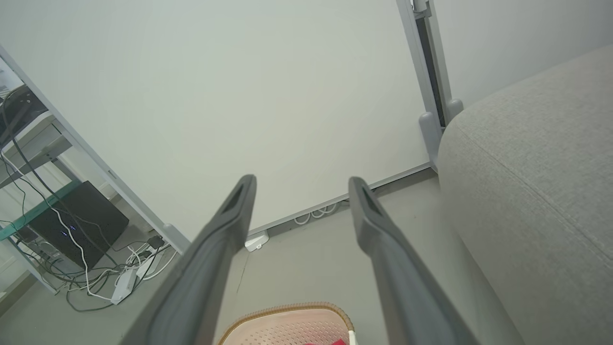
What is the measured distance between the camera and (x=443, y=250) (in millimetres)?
574

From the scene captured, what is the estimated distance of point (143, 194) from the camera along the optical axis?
817 mm

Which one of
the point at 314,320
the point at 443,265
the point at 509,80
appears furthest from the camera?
the point at 509,80

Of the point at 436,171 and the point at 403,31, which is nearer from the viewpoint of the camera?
the point at 403,31

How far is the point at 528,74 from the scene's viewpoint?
61.2cm

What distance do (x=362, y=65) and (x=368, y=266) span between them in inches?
21.08

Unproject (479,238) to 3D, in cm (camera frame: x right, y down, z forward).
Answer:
(26.0, 10.1, 34.1)

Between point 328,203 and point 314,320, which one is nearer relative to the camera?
point 314,320

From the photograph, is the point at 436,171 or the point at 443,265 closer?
the point at 443,265

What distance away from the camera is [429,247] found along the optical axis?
0.60m

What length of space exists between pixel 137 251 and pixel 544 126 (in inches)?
68.60

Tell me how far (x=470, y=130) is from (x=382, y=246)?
0.38m

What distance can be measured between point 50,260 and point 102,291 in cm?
48.8

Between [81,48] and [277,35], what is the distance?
1.703 feet

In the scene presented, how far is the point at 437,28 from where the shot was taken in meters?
0.56

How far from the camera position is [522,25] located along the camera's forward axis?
1.814 ft

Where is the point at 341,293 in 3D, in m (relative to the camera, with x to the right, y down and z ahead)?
(0.096, 0.322, 0.611)

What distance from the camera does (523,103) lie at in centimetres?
31.6

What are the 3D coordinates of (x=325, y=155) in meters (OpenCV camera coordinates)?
(0.065, -0.050, 0.735)

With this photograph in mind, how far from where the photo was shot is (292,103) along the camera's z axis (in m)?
0.65

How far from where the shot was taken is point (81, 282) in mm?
1375

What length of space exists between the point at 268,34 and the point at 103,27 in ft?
1.36

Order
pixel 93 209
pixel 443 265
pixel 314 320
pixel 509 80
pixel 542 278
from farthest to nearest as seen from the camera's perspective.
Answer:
pixel 93 209
pixel 509 80
pixel 443 265
pixel 314 320
pixel 542 278
